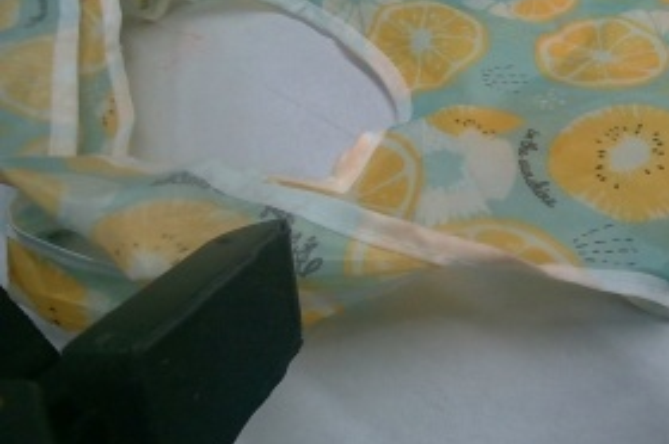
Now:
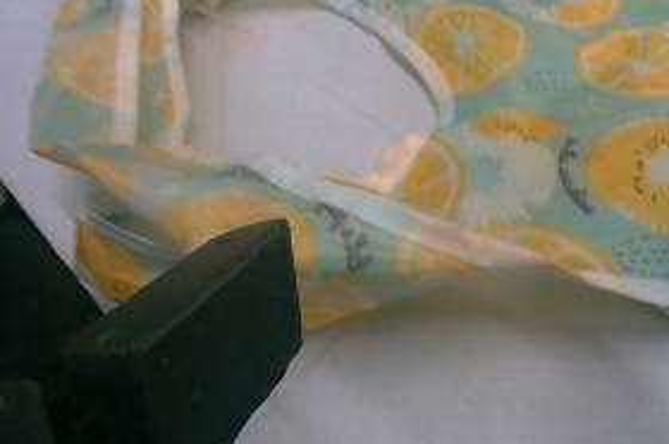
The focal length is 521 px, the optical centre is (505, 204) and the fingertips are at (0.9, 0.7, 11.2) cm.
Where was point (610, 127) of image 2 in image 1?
[571, 118]
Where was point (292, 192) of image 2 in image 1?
[237, 196]
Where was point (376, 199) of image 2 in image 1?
[328, 200]
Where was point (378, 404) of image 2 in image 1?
[342, 414]
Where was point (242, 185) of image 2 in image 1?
[183, 191]
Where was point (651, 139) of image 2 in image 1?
[612, 128]
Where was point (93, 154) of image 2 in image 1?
[22, 168]
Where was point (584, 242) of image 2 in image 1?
[546, 234]
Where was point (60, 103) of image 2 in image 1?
out of view
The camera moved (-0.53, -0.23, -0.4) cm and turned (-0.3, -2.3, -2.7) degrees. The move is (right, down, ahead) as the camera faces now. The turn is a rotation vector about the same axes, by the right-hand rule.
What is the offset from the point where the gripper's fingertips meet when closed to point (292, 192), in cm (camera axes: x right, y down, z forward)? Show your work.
Same point in image 1: (237, 196)
Lens distortion: small
Corrected for the turn = (237, 196) rotated by (0.3, 2.3, 2.7) degrees = (264, 182)
Parallax in x = 264 - 292 = -28 px
Pixels from centre = 264 - 505 = -241 px
Depth = (focal length * move right - pixels from centre * move ahead) / parallax = (521 * (-0.53) - (-241) * (-0.4)) / (-28) = (-276.13 - 96.4) / (-28) = -372.53 / (-28) = 13.3 cm
Right of the camera = (x - centre x) * depth / focal length = (292 - 505) * 13.3 / 521 = -5.4 cm
Down from the camera = (y - centre y) * depth / focal length = (192 - 204) * 13.3 / 521 = -0.3 cm
From the fingertips = (right, down, depth) - fingertips = (-5.4, -0.3, 13.3) - (0.9, 0.7, 11.2) = (-6.3, -1.0, 2.1) cm
Between the fingers? no
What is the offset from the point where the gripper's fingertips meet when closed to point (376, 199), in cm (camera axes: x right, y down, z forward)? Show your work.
Same point in image 1: (328, 200)
Lens distortion: small
Corrected for the turn = (328, 200) rotated by (0.3, 2.3, 2.7) degrees = (351, 190)
Parallax in x = 351 - 376 = -25 px
Pixels from centre = 351 - 505 = -154 px
Depth = (focal length * move right - pixels from centre * move ahead) / parallax = (521 * (-0.53) - (-154) * (-0.4)) / (-25) = (-276.13 - 61.6) / (-25) = -337.73 / (-25) = 13.5 cm
Right of the camera = (x - centre x) * depth / focal length = (376 - 505) * 13.5 / 521 = -3.3 cm
Down from the camera = (y - centre y) * depth / focal length = (199 - 204) * 13.5 / 521 = -0.1 cm
From the fingertips = (right, down, depth) - fingertips = (-3.3, -0.1, 13.5) - (0.9, 0.7, 11.2) = (-4.2, -0.8, 2.3) cm
Between the fingers? no
